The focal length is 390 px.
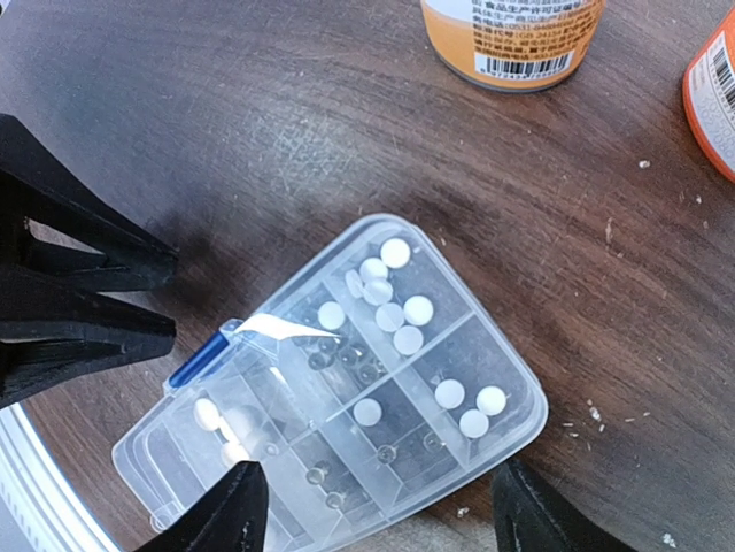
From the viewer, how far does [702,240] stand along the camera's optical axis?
0.089 m

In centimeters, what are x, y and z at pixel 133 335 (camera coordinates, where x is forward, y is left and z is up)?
(9.4, 6.7, -1.7)

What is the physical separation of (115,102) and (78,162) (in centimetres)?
3.8

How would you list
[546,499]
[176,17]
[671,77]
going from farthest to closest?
[176,17] > [671,77] > [546,499]

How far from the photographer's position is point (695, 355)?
0.287 feet

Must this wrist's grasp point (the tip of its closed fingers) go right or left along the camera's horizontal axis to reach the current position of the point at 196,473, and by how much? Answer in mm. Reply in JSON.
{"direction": "left", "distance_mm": 65}

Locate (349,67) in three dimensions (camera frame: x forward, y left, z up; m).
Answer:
(0.121, 0.008, 0.070)

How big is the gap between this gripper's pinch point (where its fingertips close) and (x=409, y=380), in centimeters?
2.9

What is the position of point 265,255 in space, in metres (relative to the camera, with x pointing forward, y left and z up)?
(0.124, 0.035, 0.006)

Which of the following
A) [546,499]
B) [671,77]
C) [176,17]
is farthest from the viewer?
[176,17]

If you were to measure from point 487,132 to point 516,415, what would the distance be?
82 mm

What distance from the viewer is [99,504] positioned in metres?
0.146

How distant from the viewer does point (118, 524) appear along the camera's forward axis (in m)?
0.142

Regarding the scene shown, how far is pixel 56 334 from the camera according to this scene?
7.4cm

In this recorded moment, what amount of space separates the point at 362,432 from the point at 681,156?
0.130 m

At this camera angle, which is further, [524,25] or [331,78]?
[331,78]

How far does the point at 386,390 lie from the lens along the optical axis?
107 millimetres

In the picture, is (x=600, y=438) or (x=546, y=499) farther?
(x=600, y=438)

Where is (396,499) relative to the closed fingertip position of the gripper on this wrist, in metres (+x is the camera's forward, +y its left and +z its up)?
(0.011, -0.005, -0.013)

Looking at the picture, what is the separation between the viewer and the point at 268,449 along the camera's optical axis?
113mm

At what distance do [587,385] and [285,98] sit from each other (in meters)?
0.135

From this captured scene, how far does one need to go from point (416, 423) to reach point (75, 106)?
0.239 metres

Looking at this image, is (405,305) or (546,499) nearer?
(546,499)

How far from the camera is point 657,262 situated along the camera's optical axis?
0.305ft

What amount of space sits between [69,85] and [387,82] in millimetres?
207

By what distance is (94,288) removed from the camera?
111 mm

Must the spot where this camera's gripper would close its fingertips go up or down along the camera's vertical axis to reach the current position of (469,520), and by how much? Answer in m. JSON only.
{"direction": "down", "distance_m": 0.022}
